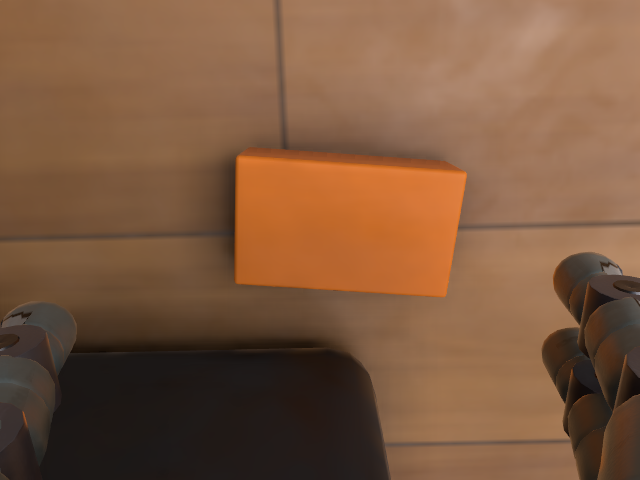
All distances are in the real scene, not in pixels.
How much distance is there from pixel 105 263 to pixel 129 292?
20 mm

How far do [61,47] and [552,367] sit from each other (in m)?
0.237

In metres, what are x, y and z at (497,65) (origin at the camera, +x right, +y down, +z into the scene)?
(0.083, -0.082, 0.209)

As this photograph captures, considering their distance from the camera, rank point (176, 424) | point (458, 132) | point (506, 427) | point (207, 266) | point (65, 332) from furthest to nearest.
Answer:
point (506, 427)
point (207, 266)
point (458, 132)
point (176, 424)
point (65, 332)

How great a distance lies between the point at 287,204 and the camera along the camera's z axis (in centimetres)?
19.5

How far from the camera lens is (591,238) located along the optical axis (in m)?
0.235

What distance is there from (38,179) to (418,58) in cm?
19.7

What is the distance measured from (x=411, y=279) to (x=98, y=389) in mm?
154

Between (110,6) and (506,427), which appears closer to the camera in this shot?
(110,6)

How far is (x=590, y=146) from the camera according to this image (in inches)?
8.68

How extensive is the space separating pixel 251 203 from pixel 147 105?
0.246ft

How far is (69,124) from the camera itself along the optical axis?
21.8cm

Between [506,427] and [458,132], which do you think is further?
[506,427]

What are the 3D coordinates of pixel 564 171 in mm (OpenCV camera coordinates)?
(123, -34, 224)

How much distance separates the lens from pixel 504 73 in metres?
0.210

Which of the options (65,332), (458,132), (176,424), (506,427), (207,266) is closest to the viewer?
(65,332)

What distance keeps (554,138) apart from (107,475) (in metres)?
0.241

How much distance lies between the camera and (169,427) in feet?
0.595

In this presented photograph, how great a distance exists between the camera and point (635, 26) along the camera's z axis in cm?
20.4

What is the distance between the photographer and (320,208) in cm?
19.6

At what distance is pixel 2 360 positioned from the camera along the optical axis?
0.094m

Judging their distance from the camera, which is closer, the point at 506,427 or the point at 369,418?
the point at 369,418

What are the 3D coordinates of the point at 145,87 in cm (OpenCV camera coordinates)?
(-8.3, -7.3, 21.2)
